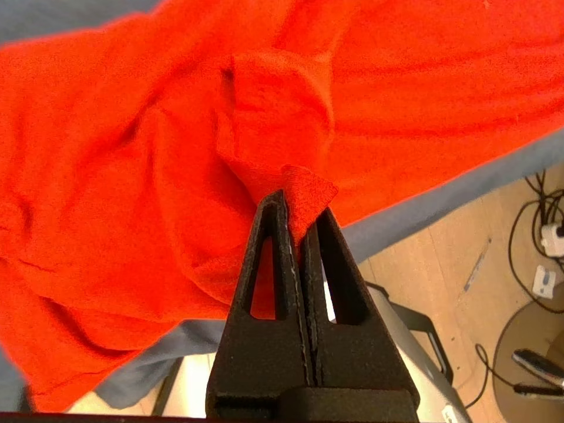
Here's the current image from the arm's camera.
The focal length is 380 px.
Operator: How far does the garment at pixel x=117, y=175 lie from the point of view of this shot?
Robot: 0.202 m
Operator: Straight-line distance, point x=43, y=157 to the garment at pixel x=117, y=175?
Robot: 0.037 m
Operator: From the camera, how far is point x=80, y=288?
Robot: 0.194 m
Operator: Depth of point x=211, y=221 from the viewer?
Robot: 0.210 m
